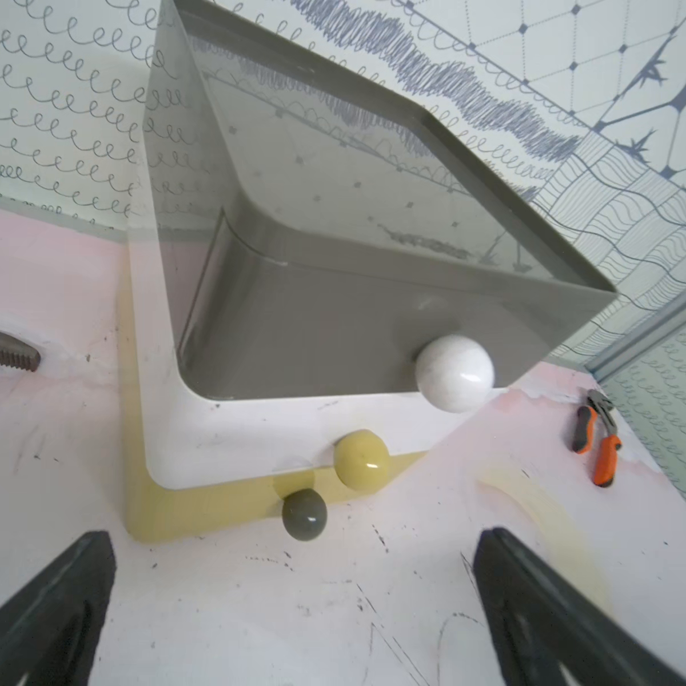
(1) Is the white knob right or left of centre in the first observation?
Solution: right
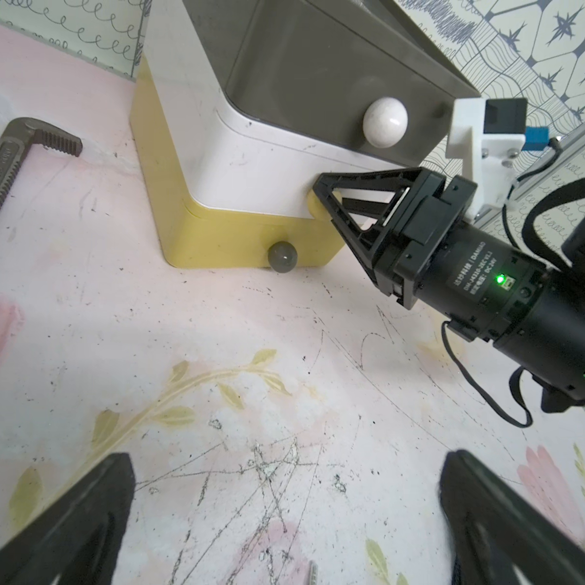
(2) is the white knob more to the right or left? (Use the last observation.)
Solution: right
